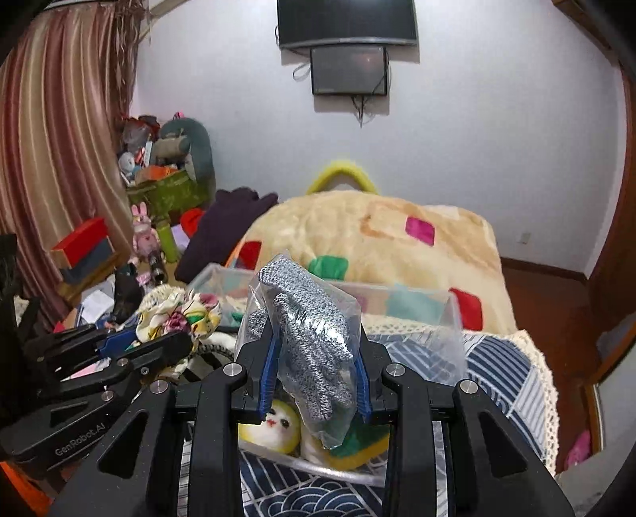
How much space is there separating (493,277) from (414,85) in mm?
1070

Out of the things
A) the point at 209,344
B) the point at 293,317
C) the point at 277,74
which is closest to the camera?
the point at 293,317

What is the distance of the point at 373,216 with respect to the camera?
0.64 meters

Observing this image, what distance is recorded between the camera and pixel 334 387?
0.300ft

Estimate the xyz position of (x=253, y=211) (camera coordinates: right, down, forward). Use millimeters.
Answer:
(-205, -150, 753)

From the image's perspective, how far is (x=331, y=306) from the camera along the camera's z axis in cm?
10.9

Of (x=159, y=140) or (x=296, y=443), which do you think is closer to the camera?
(x=296, y=443)

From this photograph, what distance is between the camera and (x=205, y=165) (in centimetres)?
142.7

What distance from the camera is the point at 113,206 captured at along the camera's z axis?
1223 millimetres

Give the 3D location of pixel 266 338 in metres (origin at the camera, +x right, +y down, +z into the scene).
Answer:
(-0.021, 0.033, 0.097)

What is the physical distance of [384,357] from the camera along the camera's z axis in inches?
3.45

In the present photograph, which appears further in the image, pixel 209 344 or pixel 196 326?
pixel 209 344

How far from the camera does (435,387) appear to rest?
0.232 feet

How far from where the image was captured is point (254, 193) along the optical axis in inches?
37.38

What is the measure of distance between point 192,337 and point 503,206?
1.67 meters

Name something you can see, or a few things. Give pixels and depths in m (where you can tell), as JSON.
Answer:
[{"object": "yellow-and-green sponge", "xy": [358, 446], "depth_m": 0.098}, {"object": "clear bag", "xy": [314, 338]}]

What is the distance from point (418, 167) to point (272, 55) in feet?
3.54

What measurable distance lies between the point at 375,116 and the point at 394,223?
86.8cm
